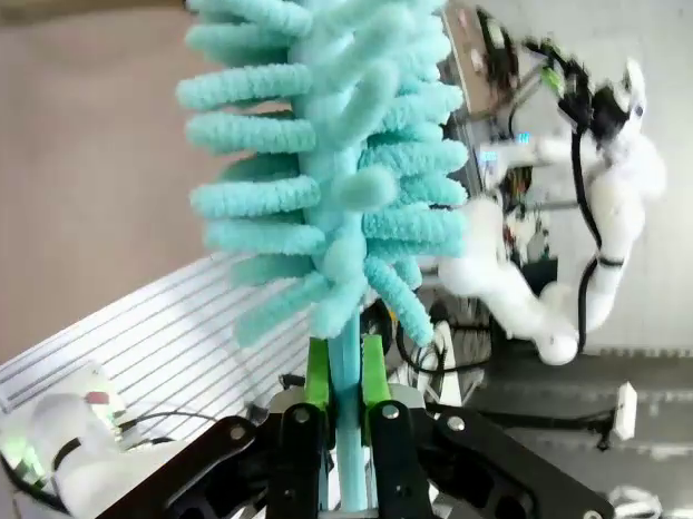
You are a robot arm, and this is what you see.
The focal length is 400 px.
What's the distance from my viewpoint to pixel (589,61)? 252.8 cm.
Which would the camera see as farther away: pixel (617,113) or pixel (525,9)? Pixel (525,9).
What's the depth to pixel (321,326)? 10.5 cm.
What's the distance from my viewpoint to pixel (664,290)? 283.0 cm.
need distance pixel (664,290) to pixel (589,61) 208.4 cm.
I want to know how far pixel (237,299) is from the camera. 80.2 cm.
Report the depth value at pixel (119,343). 60.3 cm.
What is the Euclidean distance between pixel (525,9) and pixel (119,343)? 353.2 cm.
